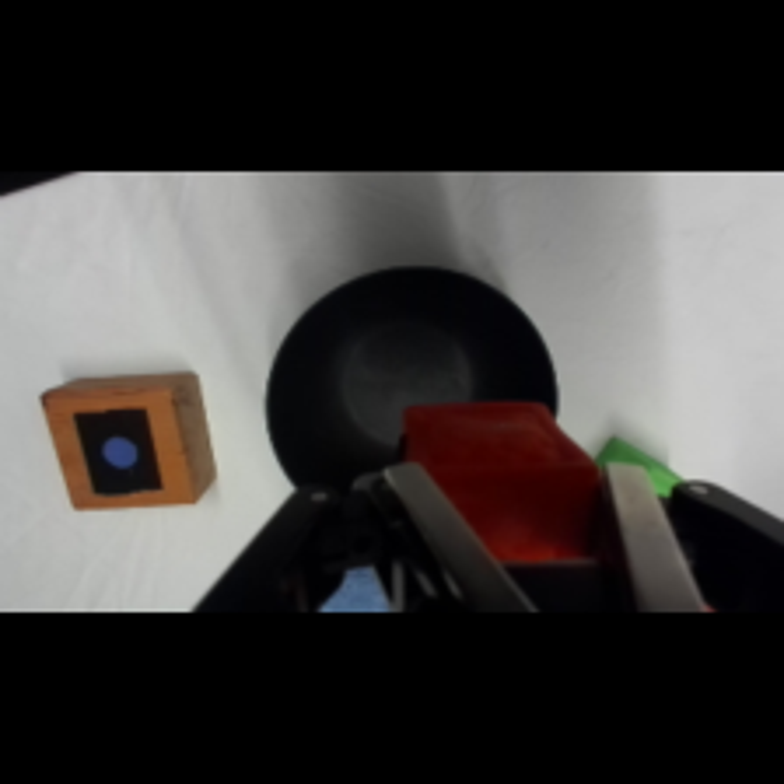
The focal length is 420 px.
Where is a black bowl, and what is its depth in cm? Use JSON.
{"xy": [379, 348], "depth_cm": 30.1}
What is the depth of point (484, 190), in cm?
27.5
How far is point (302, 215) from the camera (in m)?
0.28
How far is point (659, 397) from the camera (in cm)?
31.4
